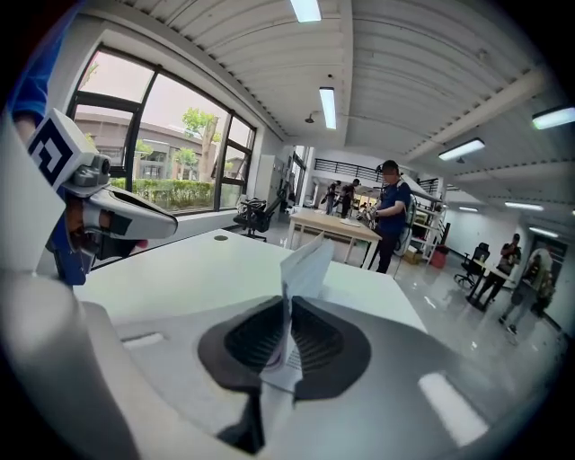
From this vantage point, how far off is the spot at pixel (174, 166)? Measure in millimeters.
1635

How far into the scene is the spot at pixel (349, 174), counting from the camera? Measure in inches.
180.4

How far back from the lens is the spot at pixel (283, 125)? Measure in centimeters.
316.7

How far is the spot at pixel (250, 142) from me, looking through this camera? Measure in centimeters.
297.4

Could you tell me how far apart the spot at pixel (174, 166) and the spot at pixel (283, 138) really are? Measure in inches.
125.3

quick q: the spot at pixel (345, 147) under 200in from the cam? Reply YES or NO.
YES

